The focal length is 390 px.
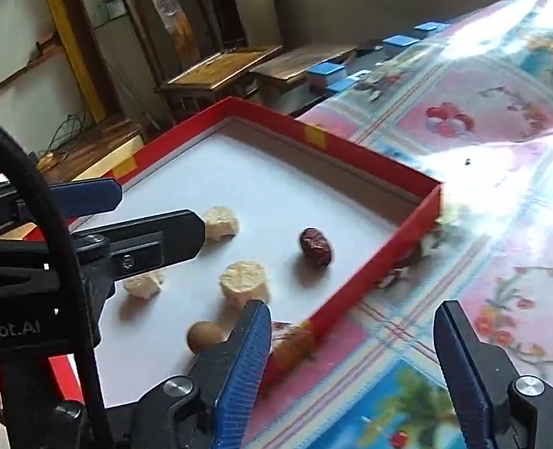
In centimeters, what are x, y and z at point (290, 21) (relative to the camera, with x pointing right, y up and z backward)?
(4.2, 108.1, -190.4)

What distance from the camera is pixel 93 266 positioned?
9.9cm

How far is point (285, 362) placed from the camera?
19.9 cm

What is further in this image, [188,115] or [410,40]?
[188,115]

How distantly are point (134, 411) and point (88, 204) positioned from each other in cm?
13.8

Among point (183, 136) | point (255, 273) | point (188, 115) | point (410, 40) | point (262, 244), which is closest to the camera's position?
point (255, 273)

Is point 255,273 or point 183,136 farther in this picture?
point 183,136

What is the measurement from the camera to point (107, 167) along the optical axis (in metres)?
1.618

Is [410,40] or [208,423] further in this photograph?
[410,40]

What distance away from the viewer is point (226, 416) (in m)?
0.076

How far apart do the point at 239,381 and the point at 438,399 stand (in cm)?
13.0

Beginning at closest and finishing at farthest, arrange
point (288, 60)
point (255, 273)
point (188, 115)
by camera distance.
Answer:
point (255, 273)
point (288, 60)
point (188, 115)

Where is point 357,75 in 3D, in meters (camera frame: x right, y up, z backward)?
(0.091, 0.175, -0.431)

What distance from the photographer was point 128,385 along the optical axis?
220 mm

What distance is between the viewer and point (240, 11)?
1.695 m

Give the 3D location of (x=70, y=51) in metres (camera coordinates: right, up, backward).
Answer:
(-1.051, 0.818, -1.609)

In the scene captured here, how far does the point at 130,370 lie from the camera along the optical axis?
22.7 cm

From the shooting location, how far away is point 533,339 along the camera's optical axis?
172mm

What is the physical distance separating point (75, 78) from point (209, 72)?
0.797m

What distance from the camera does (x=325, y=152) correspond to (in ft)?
1.065

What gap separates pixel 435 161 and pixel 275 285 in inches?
6.78

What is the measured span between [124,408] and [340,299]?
0.490 feet

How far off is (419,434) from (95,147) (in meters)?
1.871
